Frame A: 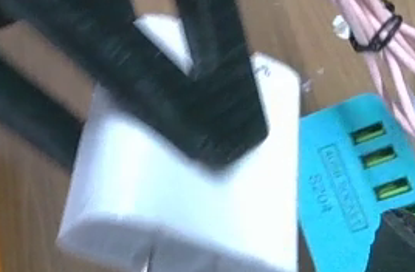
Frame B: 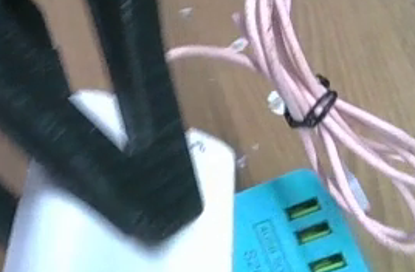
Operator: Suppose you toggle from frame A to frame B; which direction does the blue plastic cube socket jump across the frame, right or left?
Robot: left
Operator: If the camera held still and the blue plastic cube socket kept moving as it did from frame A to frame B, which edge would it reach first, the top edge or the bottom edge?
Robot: the bottom edge
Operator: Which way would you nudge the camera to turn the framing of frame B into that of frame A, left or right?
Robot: left
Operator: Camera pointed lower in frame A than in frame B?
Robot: yes
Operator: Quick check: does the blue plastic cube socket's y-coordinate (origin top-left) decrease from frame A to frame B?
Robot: no
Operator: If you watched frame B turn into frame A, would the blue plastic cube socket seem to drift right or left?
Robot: right
